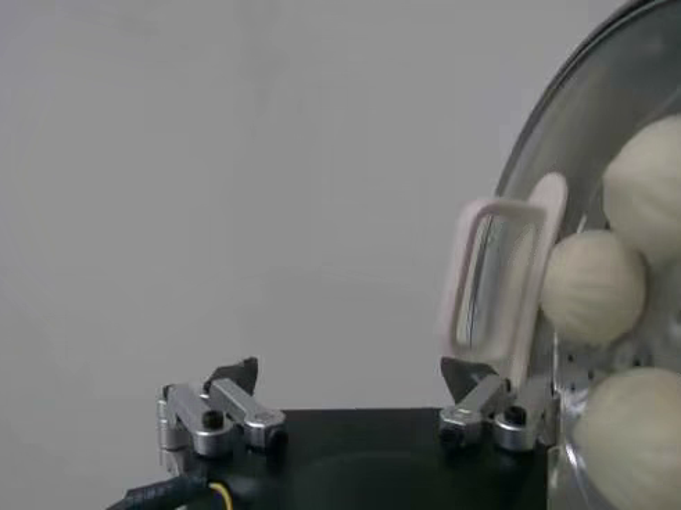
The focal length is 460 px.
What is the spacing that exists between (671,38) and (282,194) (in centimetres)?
40.2

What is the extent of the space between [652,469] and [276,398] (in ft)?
1.435

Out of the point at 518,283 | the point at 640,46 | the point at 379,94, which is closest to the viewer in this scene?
the point at 640,46

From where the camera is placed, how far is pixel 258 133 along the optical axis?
561 millimetres

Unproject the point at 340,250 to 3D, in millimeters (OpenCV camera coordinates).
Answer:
(-1, -6, 570)

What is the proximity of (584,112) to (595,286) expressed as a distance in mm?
112

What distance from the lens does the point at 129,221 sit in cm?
56.7

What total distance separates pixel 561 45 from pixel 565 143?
30.7 centimetres

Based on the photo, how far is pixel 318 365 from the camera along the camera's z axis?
1.901 feet

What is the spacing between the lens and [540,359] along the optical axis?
0.357 m

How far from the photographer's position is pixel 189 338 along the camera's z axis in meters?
0.576

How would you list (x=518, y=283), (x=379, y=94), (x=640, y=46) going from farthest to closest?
(x=379, y=94)
(x=518, y=283)
(x=640, y=46)

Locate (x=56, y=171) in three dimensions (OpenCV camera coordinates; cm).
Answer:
(-36.1, -10.6, 56.4)

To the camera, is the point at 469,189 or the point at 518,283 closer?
the point at 518,283

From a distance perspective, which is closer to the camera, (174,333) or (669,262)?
(669,262)

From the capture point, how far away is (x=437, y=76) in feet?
1.821

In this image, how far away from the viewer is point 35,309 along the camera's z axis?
57.3cm

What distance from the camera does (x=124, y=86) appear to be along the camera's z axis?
558mm

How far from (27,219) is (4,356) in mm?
184

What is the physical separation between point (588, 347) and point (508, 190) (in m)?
0.128

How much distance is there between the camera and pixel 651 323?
0.283 m

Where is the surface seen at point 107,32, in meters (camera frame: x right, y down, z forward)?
(-0.289, -0.275, 0.554)

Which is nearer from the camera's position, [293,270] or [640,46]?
[640,46]
